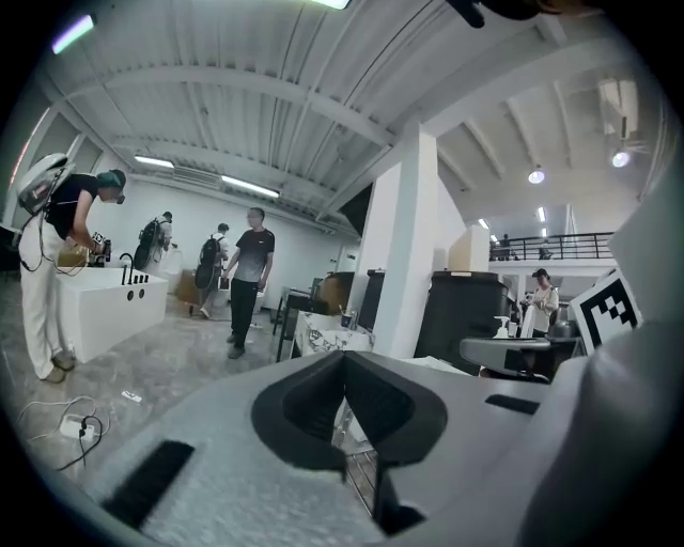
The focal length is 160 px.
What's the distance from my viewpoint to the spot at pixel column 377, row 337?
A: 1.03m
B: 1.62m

A

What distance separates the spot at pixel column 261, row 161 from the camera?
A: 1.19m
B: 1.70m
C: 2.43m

C

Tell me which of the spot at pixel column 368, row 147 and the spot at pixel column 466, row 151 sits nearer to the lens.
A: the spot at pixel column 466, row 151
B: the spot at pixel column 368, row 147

B

